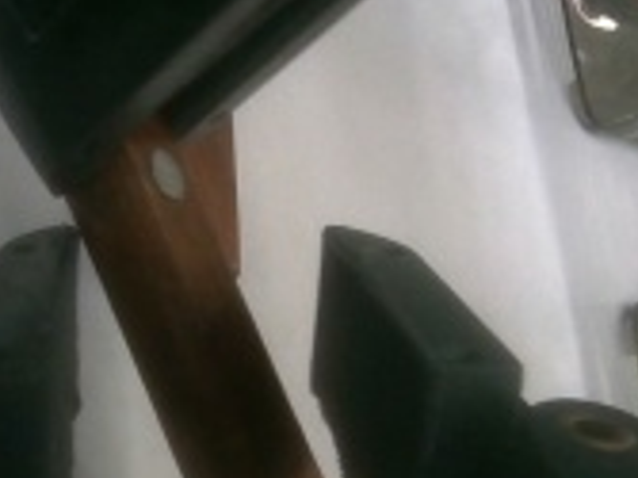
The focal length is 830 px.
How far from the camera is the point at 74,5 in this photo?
7.2 cm

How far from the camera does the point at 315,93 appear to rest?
0.18 m

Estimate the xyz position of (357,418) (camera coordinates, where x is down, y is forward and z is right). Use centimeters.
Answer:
(1.8, 8.5, 0.3)

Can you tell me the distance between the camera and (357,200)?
17.8 centimetres

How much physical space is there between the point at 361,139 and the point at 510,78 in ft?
0.23

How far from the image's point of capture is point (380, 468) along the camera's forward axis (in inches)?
3.15

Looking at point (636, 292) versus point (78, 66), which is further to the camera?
point (636, 292)

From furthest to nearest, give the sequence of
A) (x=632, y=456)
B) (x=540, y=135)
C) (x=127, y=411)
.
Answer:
(x=540, y=135) > (x=127, y=411) > (x=632, y=456)

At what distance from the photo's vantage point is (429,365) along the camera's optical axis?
0.07 m

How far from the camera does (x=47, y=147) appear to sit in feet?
0.26

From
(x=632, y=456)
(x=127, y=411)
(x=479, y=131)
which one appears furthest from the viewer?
(x=479, y=131)

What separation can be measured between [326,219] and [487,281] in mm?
54

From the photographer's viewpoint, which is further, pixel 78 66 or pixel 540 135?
pixel 540 135

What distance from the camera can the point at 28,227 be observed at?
0.12 meters

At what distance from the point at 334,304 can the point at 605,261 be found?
178 millimetres

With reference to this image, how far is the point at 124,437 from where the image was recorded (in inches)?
4.82

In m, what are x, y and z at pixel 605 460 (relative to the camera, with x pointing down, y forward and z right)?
(0.016, 0.068, 0.021)

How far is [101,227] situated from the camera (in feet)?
0.28

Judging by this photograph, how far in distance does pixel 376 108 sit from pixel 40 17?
12.2 cm

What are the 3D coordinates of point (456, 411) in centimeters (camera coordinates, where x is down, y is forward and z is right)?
(1.4, 7.1, 1.1)

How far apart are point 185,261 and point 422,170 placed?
0.12 m

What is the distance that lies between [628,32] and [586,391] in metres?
0.10

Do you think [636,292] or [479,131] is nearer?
[479,131]
